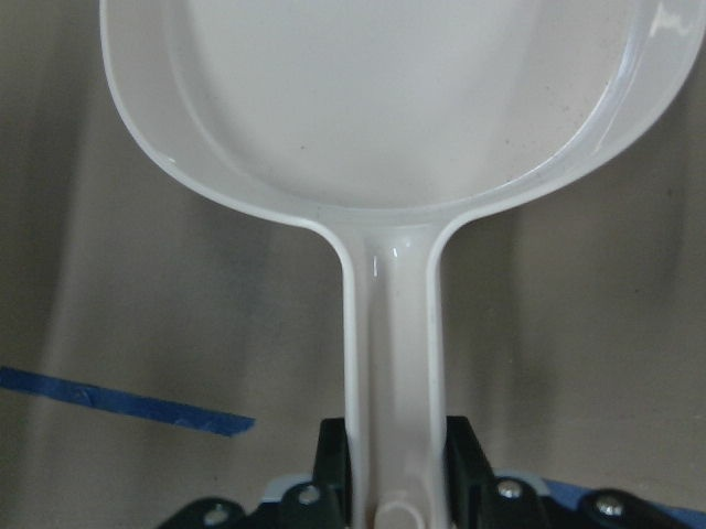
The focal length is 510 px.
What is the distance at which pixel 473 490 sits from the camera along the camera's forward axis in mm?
119

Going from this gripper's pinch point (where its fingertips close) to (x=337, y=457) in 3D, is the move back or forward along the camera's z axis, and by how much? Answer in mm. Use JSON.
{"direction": "back", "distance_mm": 28}

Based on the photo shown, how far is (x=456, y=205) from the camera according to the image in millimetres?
195

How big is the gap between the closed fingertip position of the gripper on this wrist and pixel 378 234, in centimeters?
6.8

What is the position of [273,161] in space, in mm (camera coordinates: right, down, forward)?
(-36, -45, 226)

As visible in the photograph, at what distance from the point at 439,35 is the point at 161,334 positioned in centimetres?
19.5

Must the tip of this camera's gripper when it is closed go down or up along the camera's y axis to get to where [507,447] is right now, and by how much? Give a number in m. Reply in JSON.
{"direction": "down", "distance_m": 0.024}

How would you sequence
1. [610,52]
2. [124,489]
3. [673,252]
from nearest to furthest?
[610,52], [673,252], [124,489]

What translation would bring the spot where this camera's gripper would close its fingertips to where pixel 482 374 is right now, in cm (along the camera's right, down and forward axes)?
(4.6, -0.8, 7.2)

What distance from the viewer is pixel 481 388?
0.760ft

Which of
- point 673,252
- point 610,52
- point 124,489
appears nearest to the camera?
point 610,52

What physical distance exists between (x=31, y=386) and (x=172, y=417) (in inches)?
2.86

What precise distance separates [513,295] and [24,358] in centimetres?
23.9

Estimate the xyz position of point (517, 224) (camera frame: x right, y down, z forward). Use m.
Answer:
(0.076, -0.019, 0.240)

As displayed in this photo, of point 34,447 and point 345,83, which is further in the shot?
point 34,447

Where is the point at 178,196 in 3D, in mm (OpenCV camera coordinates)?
(-89, -34, 257)

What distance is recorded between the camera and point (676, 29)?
0.18 metres

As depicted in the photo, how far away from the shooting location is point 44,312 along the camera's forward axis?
256mm

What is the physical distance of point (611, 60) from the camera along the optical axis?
8.12 inches

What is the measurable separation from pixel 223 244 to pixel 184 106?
0.07m

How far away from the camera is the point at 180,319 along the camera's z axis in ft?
0.85

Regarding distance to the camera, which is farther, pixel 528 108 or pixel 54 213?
pixel 54 213

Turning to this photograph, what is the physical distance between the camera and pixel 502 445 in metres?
0.23

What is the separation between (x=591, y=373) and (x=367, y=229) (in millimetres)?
131

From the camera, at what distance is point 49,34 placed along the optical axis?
0.28 metres

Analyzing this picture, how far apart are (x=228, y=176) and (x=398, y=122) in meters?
0.08

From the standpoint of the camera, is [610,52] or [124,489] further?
[124,489]
